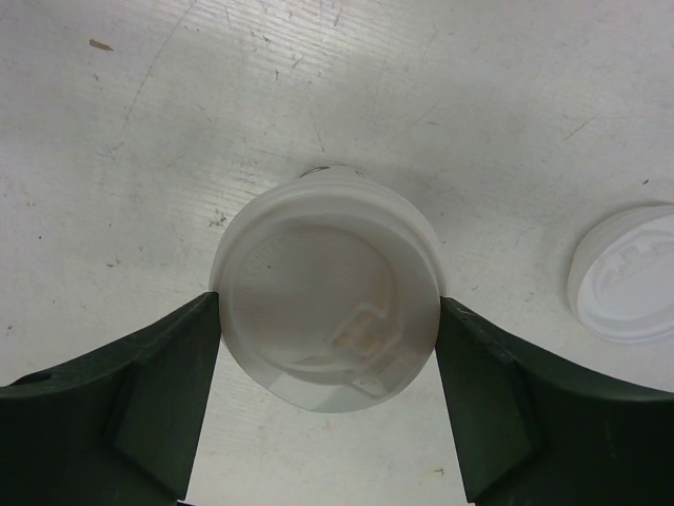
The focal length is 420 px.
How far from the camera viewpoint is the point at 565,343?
0.284 m

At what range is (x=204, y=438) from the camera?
32.9cm

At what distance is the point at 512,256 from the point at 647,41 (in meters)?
0.132

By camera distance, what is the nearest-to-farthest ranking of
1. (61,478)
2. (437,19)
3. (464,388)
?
1. (61,478)
2. (464,388)
3. (437,19)

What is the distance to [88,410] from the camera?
0.066 metres

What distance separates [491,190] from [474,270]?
0.052 metres

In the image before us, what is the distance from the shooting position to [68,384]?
0.223 feet

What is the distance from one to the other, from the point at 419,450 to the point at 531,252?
0.180 meters

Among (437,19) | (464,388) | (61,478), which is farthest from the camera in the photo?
(437,19)

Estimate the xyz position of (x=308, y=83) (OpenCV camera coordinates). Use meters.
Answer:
(-0.015, -0.091, 0.226)

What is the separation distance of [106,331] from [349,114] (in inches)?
8.83

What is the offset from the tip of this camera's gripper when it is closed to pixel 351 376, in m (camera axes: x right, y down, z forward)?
(0.009, 0.026, 0.000)

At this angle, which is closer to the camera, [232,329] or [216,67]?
[232,329]

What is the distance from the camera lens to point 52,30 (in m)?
0.219

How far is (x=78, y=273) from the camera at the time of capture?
0.902 feet

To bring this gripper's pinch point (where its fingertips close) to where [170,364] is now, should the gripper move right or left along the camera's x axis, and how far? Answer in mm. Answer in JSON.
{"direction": "left", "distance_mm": 37}

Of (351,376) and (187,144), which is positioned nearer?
(351,376)

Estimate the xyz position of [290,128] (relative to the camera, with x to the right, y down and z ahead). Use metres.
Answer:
(-0.025, -0.070, 0.235)

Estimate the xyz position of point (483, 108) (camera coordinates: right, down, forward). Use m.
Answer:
(0.082, -0.079, 0.228)

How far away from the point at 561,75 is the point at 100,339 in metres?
0.338

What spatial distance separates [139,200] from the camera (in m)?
0.254

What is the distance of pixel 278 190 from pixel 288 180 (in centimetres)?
10.8

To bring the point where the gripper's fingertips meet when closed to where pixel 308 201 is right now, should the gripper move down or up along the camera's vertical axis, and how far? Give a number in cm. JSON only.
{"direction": "up", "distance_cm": 3.5}

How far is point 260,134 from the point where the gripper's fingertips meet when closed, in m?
0.129

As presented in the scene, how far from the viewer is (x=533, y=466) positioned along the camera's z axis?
7.5 centimetres

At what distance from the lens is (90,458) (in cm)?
6.7
